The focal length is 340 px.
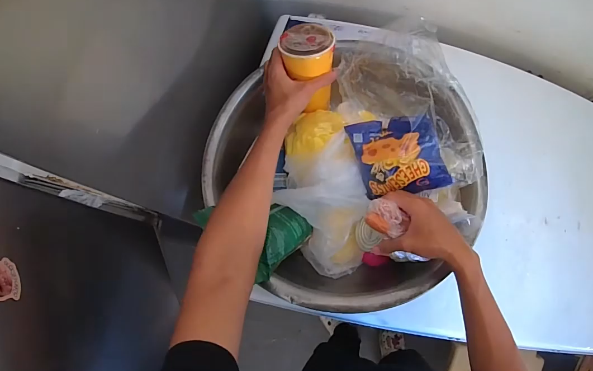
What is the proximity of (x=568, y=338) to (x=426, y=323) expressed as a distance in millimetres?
360

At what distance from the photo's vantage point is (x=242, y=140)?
0.599 meters

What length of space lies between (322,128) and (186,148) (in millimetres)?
287

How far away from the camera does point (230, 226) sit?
38.0cm

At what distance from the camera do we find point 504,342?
33.8 cm

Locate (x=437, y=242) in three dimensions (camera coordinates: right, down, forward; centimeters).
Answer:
(17.6, 6.9, 40.1)

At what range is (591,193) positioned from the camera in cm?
58.1

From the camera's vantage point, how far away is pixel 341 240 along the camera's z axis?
1.715ft

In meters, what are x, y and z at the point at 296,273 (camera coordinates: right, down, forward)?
(-0.001, 0.150, 0.574)

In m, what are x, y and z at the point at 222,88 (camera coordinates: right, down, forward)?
(-0.170, -0.221, 0.743)

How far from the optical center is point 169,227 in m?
0.633

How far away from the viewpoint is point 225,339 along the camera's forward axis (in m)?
0.274

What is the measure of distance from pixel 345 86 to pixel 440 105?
161mm

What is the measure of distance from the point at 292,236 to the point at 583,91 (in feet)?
2.893

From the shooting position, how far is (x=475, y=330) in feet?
1.177

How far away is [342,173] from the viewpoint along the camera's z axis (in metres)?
0.529
